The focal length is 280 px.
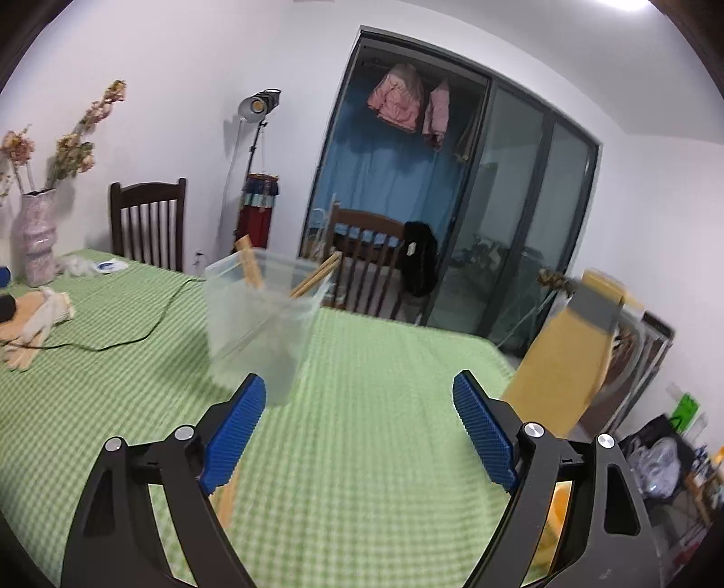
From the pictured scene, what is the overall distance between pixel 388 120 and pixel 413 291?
1894mm

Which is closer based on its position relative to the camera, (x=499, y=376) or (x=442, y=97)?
(x=499, y=376)

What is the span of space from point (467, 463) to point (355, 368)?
0.851ft

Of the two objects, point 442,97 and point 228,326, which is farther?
point 442,97

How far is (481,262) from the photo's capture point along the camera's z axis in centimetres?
219.7

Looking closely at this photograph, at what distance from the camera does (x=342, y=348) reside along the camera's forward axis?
0.55m

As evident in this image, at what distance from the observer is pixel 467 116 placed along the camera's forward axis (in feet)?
7.60

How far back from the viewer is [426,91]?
213.7 centimetres

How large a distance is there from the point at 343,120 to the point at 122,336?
9.944 feet

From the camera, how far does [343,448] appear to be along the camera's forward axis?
327mm

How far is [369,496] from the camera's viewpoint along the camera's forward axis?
0.870 feet

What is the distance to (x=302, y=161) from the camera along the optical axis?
1.68 metres

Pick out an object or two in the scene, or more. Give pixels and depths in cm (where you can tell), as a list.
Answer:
- container (257,325): 32.1 cm
- black cable (113,345)

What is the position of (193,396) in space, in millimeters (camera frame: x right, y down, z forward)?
(-233, 136, 325)

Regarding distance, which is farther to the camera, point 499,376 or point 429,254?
point 429,254

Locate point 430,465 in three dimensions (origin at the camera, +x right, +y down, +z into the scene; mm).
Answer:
(95, 226, 324)

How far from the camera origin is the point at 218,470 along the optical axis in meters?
0.07

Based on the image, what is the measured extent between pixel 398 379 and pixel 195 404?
0.35 m
